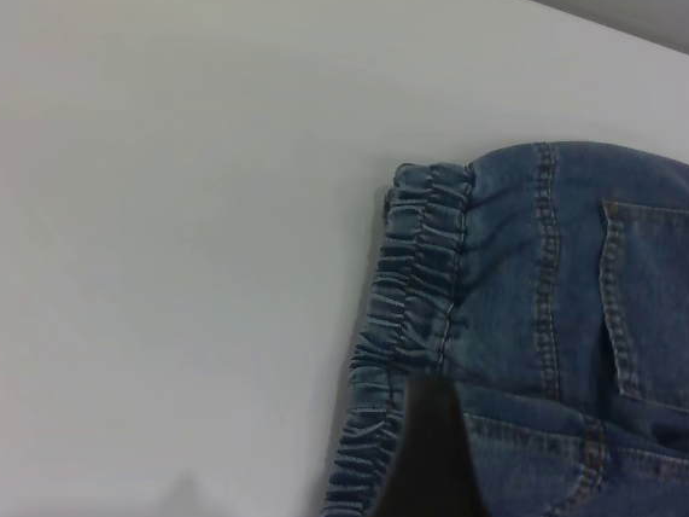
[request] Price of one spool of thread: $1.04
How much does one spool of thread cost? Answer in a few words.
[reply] $1.04
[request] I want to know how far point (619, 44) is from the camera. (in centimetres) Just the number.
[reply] 52.2
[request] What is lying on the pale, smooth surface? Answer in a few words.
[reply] A blue denim garment
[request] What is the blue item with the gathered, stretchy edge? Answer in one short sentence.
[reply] It is a denim garment with an elastic waistband.
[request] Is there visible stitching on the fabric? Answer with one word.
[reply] Yes
